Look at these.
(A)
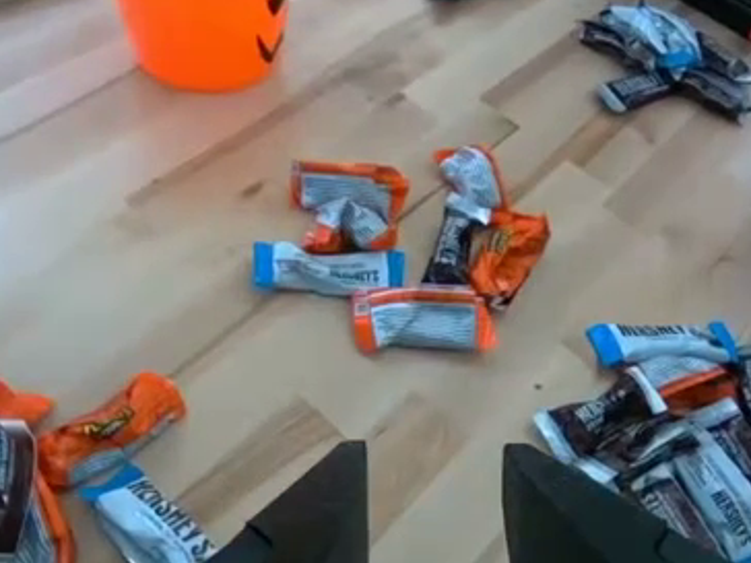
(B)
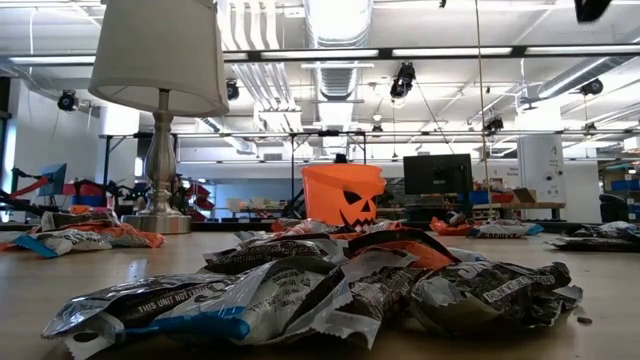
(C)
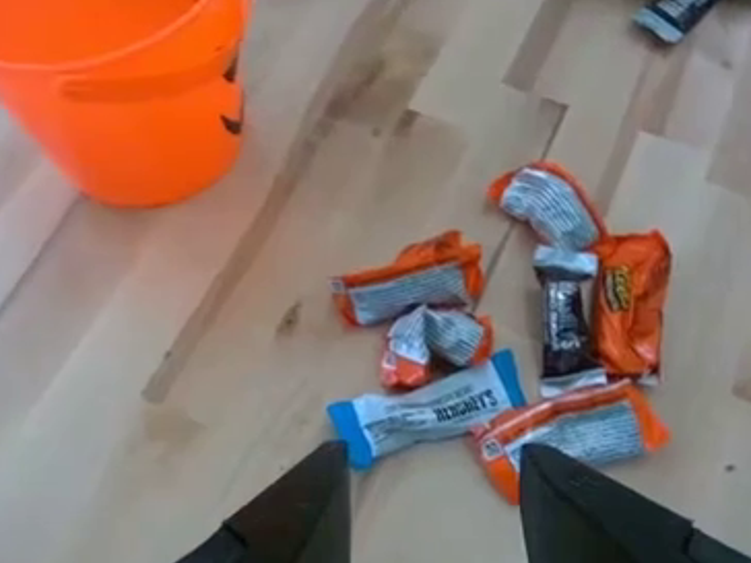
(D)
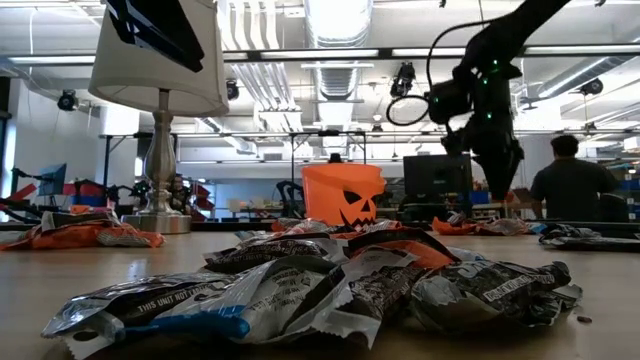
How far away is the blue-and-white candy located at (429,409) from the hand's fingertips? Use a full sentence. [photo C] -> The gap between the jaw tips and the blue-and-white candy located at (429,409) is about 20.0cm.
